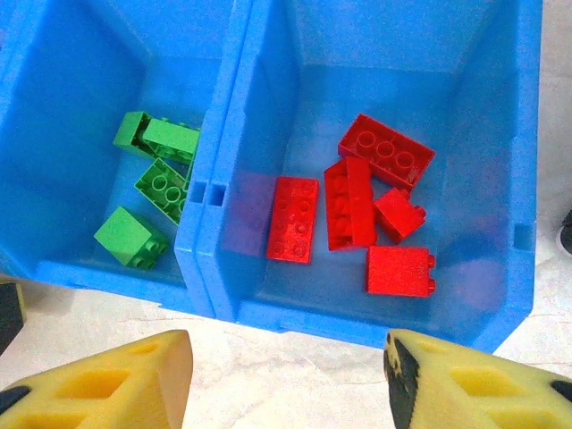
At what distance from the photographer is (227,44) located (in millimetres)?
199

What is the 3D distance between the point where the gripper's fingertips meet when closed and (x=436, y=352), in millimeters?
37

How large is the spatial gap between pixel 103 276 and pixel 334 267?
0.165 meters

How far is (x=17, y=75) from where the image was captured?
0.219 metres

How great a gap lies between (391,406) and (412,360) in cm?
2.2

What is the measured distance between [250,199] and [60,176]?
150 millimetres

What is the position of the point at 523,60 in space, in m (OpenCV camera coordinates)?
(0.119, -0.076, 0.171)

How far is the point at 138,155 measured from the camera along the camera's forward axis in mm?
315

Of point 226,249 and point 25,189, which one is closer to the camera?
point 226,249

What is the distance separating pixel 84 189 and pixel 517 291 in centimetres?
29.4

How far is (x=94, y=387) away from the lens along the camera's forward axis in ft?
0.235

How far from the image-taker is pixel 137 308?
288 mm

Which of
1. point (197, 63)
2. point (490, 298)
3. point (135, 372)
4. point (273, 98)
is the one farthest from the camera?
point (197, 63)

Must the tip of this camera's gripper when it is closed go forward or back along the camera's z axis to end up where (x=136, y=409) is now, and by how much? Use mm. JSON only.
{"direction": "back", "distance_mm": 31}

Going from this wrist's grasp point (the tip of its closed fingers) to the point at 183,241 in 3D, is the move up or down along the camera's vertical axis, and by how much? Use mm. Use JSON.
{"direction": "up", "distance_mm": 22}

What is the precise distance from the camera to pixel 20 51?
223mm

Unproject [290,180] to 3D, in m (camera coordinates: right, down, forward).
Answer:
(0.006, -0.026, 0.268)

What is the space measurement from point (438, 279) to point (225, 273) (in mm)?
149

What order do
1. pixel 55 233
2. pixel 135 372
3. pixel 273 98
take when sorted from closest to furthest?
pixel 135 372
pixel 273 98
pixel 55 233

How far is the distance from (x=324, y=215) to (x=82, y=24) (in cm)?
23.2

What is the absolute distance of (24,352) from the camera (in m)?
0.295

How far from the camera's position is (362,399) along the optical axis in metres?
0.247

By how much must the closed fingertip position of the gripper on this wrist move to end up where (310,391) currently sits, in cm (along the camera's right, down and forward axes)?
(1.9, 9.3, 16.0)

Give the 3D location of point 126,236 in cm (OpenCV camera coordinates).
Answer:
(-11.8, 1.6, 26.6)

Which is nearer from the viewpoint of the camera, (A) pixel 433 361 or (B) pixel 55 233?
(A) pixel 433 361

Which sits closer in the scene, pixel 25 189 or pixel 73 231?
pixel 25 189

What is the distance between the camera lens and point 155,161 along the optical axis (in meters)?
0.285
